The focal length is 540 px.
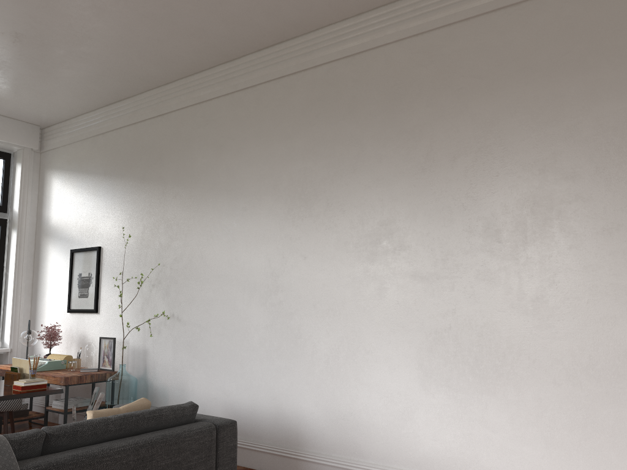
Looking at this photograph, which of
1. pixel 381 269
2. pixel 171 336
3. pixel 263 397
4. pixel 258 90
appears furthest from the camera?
pixel 171 336

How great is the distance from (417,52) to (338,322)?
230 cm

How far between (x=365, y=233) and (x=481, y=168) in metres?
1.06

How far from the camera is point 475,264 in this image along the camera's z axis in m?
3.94

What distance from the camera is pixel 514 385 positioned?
12.1 feet

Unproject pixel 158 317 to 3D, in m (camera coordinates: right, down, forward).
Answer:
(-1.64, 0.75, 5.75)

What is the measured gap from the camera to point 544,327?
363 cm

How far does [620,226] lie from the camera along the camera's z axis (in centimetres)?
342

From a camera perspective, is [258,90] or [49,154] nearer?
[258,90]

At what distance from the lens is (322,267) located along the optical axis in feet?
15.5

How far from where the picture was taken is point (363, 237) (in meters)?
4.51

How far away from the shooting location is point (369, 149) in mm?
4560

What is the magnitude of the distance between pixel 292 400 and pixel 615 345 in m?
2.60

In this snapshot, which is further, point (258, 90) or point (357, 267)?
point (258, 90)

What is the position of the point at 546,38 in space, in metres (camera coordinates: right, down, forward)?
(1.63, -1.46, 3.80)

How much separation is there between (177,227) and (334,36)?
2584mm

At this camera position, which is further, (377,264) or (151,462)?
(377,264)

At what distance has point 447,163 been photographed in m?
4.14

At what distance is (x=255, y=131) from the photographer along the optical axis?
211 inches

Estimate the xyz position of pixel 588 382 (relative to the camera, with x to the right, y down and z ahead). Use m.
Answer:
(1.74, 0.86, 3.44)

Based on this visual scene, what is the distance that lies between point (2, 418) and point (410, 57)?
5940 millimetres

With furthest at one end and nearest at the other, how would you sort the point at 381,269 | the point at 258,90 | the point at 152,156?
the point at 152,156 > the point at 258,90 > the point at 381,269

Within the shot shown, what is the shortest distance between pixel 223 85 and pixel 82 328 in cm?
351
